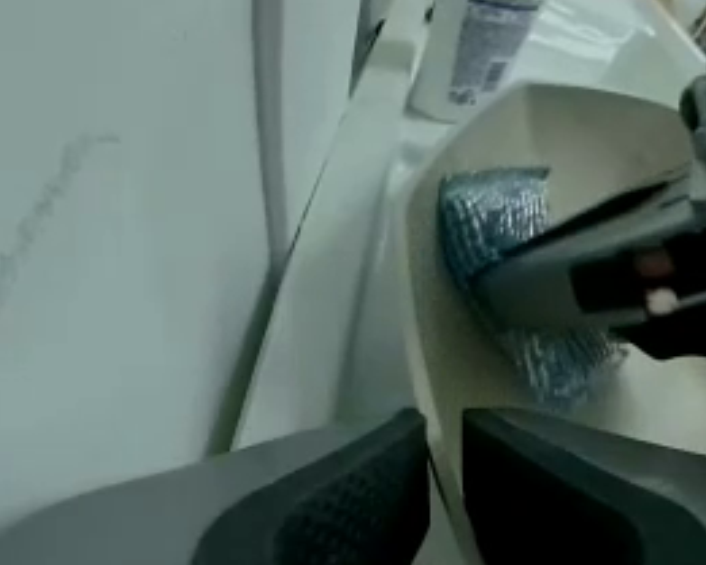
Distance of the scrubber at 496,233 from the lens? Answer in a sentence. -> From the look of it, the scrubber at 496,233 is 16.9 cm from the camera.
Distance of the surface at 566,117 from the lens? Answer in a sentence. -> From the look of it, the surface at 566,117 is 20.9 cm from the camera.
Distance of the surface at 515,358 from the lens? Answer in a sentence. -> From the look of it, the surface at 515,358 is 16.8 cm from the camera.
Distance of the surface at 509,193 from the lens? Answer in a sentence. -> From the look of it, the surface at 509,193 is 17.4 cm from the camera.
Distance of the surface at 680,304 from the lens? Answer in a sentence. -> From the look of it, the surface at 680,304 is 10.7 cm from the camera.
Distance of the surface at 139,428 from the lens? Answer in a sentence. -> From the look of it, the surface at 139,428 is 8.4 cm from the camera.
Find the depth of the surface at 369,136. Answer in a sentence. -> The camera is separated from the surface at 369,136 by 20.0 cm.
